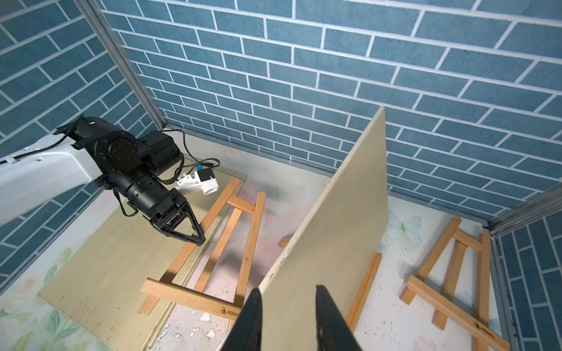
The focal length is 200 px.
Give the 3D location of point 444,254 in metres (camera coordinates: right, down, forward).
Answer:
(0.432, 0.181, 0.528)

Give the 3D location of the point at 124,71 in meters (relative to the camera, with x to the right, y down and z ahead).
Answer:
(-0.502, -0.324, 0.620)

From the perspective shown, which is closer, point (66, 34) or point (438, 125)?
point (438, 125)

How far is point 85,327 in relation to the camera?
0.445m

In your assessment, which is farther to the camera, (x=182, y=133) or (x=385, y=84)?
(x=182, y=133)

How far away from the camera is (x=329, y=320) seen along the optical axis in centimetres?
7.2

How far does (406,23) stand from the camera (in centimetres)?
33.9

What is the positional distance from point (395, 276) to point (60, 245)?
912mm

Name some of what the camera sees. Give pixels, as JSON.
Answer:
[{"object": "board", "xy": [343, 212]}, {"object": "easel", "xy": [248, 243]}]

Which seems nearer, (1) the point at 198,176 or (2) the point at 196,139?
(1) the point at 198,176

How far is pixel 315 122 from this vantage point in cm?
57.2

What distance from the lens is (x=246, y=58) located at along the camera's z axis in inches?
20.12

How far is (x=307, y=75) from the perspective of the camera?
0.483 m

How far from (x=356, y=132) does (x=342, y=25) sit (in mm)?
236

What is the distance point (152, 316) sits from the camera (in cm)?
45.1

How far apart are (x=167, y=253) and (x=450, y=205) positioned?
809 mm

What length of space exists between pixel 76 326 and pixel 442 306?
32.20 inches

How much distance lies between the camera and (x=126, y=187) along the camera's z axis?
327 mm
